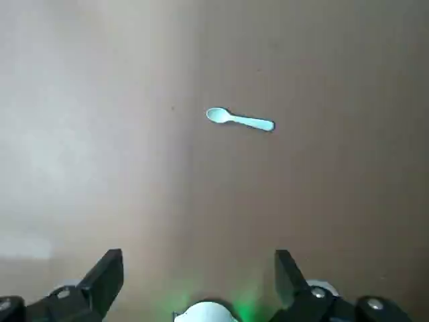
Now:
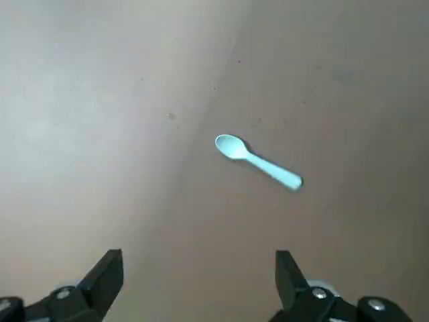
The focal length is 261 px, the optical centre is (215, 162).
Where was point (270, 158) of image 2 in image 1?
[246, 114]
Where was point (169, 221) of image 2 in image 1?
[195, 179]
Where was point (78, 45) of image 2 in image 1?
[100, 83]
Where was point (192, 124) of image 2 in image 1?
[189, 109]
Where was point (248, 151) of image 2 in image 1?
[231, 115]
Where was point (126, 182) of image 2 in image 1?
[158, 162]
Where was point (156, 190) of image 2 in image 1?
[179, 160]
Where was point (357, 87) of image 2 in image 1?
[287, 49]
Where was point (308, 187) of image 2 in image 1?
[279, 126]
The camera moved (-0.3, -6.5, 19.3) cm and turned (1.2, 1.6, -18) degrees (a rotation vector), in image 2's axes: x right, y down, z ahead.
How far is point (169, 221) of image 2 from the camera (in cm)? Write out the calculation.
Match in image 1: (195, 179)
Lens distortion: small
Corrected for the turn = (195, 179) rotated by (-1.2, -1.6, 18) degrees = (183, 176)
Shift in y = 176 - 221 = -45 px
Pixels from centre = 176 - 162 = 14 px
Depth = (focal length * move down - pixels from centre * move ahead) / shift = (261 * (-6.5) - 14 * 19.3) / (-45) = (-1696.5 - 270.2) / (-45) = -1966.7 / (-45) = 43.7 cm
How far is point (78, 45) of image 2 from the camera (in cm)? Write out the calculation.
Match in image 1: (100, 83)
Lens distortion: small
Corrected for the turn = (100, 83) rotated by (-1.2, -1.6, 18) degrees = (122, 55)
Shift in x = 122 - 78 = 44 px
Pixels from centre = 122 - 215 = -93 px
Depth = (focal length * move right - pixels from centre * move ahead) / shift = (261 * (-0.3) - (-93) * 19.3) / 44 = (-78.3 - (-1794.9)) / 44 = 1716.6 / 44 = 39.0 cm
